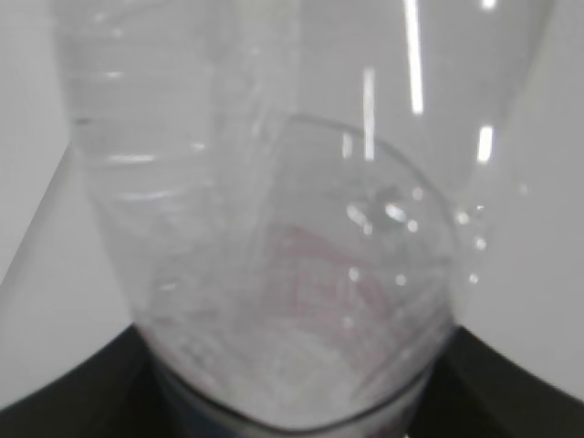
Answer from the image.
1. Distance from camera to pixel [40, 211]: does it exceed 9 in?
Yes
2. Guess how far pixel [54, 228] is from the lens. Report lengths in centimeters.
42.5 cm
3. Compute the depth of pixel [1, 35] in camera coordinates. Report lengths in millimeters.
400 mm
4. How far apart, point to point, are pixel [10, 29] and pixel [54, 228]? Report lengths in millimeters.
181 mm
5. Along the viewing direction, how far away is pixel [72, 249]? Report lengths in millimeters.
425 mm
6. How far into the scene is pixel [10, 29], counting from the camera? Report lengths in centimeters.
39.6 cm
